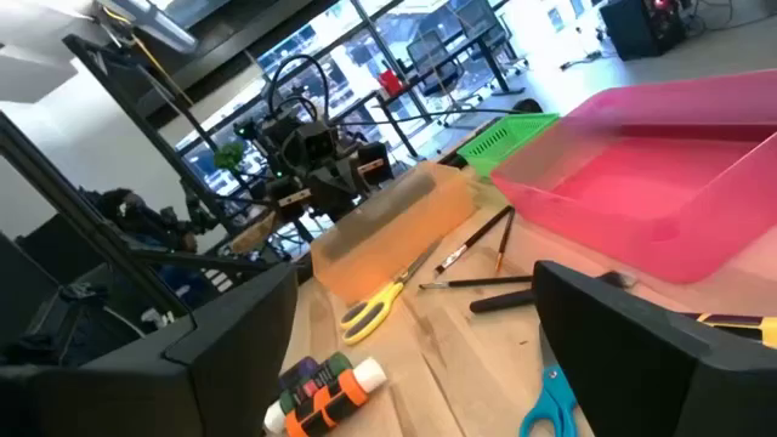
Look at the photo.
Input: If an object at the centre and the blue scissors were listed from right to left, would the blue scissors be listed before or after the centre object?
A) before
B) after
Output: A
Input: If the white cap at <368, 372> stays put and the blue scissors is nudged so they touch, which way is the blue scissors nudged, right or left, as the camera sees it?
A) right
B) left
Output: B
